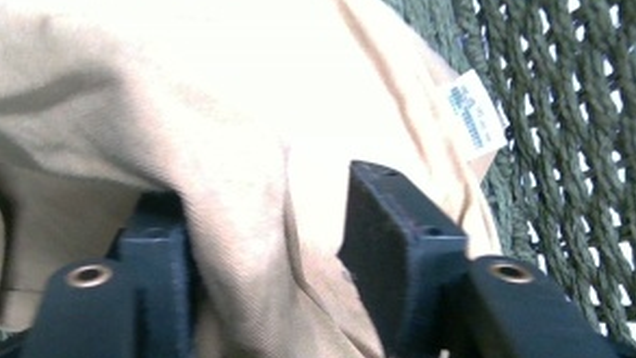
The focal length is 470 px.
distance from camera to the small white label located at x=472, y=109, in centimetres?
17.9 centimetres.
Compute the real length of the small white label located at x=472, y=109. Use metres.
0.032 metres.
